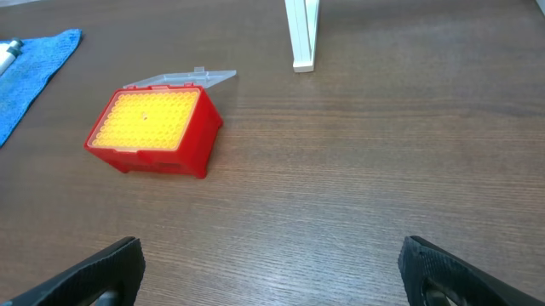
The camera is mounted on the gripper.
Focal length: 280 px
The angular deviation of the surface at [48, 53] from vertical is 88°.
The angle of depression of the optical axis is 56°.
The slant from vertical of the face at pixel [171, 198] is 90°.
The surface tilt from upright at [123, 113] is 89°.
